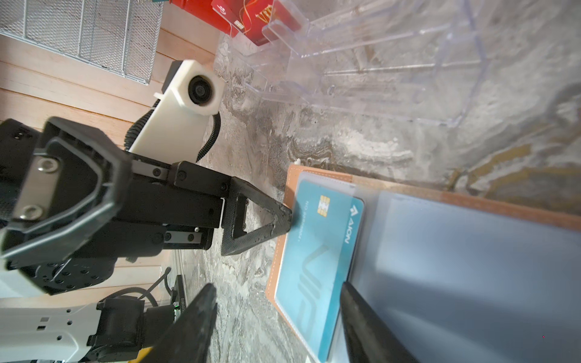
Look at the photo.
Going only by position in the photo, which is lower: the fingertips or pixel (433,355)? pixel (433,355)
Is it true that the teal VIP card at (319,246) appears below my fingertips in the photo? no
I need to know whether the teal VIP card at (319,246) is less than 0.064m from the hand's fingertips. yes
